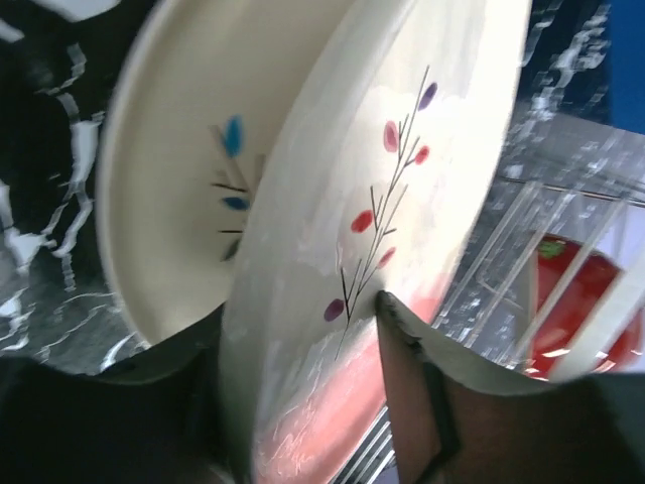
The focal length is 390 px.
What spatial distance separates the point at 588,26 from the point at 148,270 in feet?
1.043

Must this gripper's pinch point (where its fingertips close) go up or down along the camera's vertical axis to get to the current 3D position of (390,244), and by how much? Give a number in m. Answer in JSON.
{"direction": "up", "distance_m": 0.020}

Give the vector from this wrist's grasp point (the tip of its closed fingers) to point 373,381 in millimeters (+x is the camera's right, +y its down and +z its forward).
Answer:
(24, 42, 28)

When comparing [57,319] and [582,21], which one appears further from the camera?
[582,21]

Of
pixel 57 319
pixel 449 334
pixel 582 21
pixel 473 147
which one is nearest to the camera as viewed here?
pixel 57 319

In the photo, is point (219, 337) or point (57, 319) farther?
point (57, 319)

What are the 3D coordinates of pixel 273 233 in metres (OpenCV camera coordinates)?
(-0.010, -0.003, 0.081)

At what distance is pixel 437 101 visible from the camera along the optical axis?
0.394ft

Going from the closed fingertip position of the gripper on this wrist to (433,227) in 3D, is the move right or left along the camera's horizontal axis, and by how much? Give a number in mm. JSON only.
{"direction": "right", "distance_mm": 47}

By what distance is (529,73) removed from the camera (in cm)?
24.4

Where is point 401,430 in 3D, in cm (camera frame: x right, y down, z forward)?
(2.0, 4.8, 10.2)

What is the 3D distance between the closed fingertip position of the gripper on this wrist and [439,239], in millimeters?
64

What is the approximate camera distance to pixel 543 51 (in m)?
0.244

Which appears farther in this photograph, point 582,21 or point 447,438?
point 582,21

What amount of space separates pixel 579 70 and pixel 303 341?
0.315m

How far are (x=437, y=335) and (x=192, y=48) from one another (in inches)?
3.96

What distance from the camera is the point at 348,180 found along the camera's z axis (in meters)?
0.094

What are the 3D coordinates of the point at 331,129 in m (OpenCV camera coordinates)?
(0.001, -0.024, 0.080)

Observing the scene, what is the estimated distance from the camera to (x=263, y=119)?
13.2cm

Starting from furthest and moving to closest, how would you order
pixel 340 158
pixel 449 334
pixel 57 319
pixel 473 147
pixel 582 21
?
1. pixel 449 334
2. pixel 582 21
3. pixel 473 147
4. pixel 57 319
5. pixel 340 158

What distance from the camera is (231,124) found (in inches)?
4.96

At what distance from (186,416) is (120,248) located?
0.239 ft

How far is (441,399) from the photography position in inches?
2.75

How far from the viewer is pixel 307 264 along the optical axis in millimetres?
93

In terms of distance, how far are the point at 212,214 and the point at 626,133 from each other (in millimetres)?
545

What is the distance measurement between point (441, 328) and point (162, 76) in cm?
33.1

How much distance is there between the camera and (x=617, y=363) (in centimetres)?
22.9
